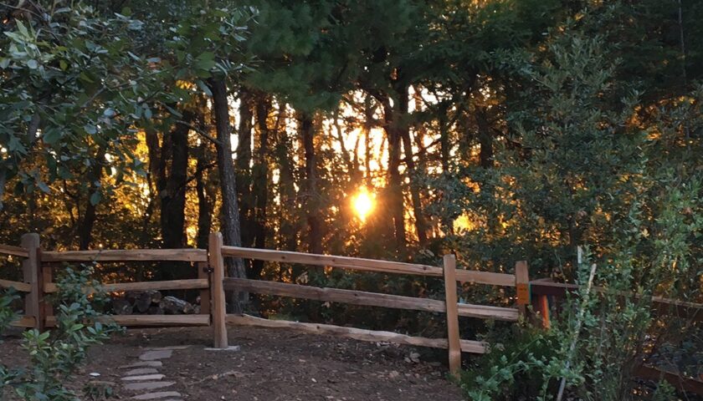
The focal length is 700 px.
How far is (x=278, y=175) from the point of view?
14.7 metres

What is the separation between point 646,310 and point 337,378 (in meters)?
2.71

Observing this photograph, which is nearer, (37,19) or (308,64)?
(37,19)

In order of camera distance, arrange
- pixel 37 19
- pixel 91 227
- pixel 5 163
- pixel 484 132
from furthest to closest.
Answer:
pixel 91 227 → pixel 484 132 → pixel 37 19 → pixel 5 163

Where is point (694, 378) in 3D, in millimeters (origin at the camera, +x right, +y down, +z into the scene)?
(2325, 1212, 4770)

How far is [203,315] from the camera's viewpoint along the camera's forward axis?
742 cm

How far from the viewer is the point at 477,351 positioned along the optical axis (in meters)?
6.33

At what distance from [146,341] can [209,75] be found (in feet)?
15.9

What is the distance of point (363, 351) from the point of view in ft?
23.0

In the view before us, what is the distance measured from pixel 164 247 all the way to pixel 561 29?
10.0 meters

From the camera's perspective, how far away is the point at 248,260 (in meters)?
16.2

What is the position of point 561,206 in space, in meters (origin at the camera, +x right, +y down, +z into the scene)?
(1.91, 0.06, 6.39)

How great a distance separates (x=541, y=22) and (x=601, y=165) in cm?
421

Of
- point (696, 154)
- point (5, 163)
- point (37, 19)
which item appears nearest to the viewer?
point (5, 163)

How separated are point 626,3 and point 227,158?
6.30 metres

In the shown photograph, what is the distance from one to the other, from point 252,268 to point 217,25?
1313 centimetres

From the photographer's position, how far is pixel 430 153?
14.1 meters

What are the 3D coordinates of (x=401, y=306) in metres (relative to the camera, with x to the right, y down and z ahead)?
(0.47, 1.00, 6.62)

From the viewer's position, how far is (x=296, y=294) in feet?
23.0

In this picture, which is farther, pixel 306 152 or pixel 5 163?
pixel 306 152

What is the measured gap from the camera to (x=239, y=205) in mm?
15203

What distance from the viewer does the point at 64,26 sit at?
343 centimetres
